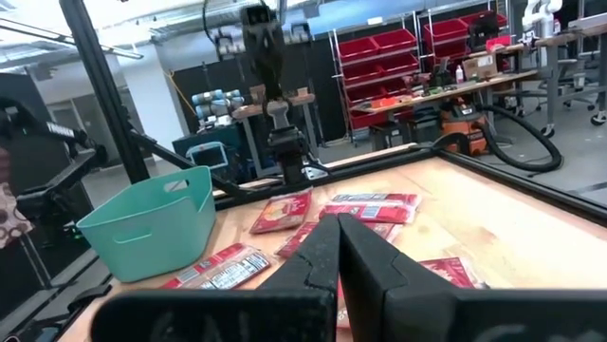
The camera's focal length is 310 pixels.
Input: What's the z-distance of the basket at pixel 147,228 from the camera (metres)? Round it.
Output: The camera is 0.47 metres from the basket at pixel 147,228.
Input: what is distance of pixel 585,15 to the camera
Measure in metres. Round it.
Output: Depth: 2.79 metres.
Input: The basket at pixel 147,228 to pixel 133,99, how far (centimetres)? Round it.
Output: Best guess: 483 centimetres.
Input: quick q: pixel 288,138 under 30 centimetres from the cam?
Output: No.
